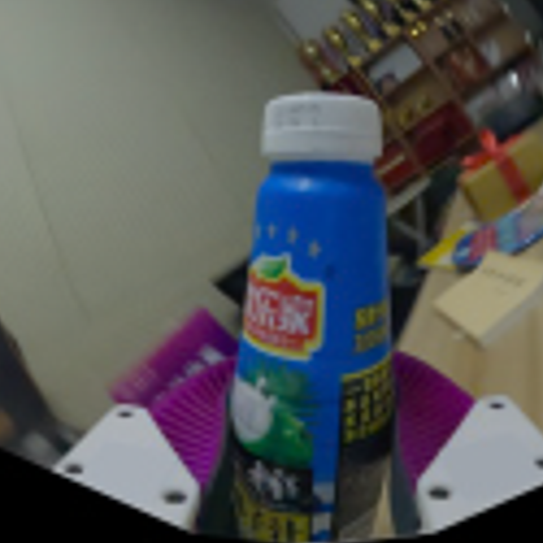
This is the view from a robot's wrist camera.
Prompt: Answer this for the image: point (x=293, y=119) closer to the camera than point (x=519, y=19)? (Y/N)
Response: Y

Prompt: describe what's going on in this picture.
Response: a blue drink container with a white cap sits between the purple ribbed fingers of a gripper. behind it there's a plain pale wall on the left and a wooden shelf full of items at the upper right. a wooden surface on the right holds a gold-coloured box with a red ribbon and a few other things.

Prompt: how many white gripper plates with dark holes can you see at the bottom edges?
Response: two

Prompt: In terms of depth, which comes first from the camera: the bottle at (x=314, y=306) or point (x=506, y=232)?
Response: the bottle at (x=314, y=306)

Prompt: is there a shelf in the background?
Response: yes, there is

